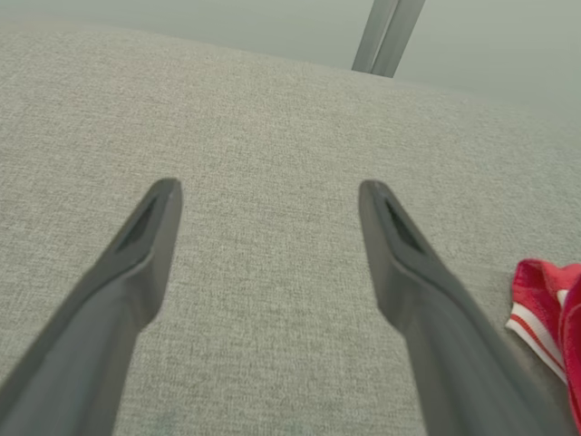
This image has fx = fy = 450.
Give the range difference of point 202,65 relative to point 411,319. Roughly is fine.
About 28 cm.
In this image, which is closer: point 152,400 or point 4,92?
Point 152,400.
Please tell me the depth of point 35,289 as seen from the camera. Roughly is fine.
About 18 cm.
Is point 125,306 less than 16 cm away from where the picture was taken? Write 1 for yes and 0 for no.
1
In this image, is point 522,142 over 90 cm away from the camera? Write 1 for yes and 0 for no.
0
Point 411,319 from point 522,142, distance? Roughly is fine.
About 35 cm.
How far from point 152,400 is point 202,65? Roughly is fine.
About 28 cm.
